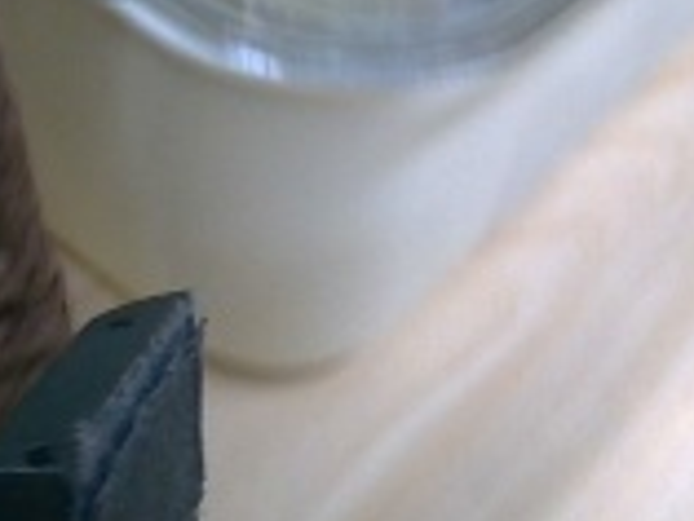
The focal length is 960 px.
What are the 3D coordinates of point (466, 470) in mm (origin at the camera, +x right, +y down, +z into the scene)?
(21, 37, 165)

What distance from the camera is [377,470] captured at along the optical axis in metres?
0.164

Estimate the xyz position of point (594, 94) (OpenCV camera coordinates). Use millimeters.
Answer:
(55, -36, 211)

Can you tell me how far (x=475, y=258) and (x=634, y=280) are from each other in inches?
1.31

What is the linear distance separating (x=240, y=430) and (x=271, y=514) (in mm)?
16

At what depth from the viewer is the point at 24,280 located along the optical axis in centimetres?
11.2

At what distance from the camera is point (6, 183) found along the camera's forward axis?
9.9cm

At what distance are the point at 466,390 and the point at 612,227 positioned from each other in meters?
0.055

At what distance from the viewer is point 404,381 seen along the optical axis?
0.176m

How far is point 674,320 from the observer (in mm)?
189

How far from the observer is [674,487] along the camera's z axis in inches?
6.54

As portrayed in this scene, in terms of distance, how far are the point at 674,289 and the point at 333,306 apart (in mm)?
76

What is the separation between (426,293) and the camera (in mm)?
185

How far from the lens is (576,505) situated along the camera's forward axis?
163 millimetres

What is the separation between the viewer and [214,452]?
16.3cm

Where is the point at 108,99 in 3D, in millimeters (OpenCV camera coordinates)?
(-32, -22, 133)

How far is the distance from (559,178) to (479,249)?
0.029 meters
